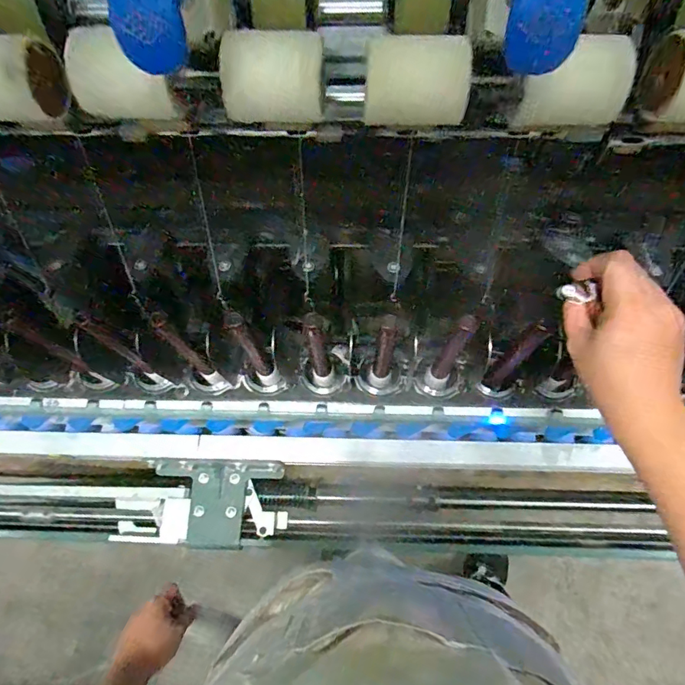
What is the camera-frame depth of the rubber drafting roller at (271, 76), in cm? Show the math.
Edges: (219, 78), (323, 78)
True size across the line of sight: about 4.9 cm
Size in pixels = 323 - 219 = 104 px
Focal length: about 470 px
Distance = focal length * true size / size in pixels = 470 * 4.9 / 104 = 22.1 cm
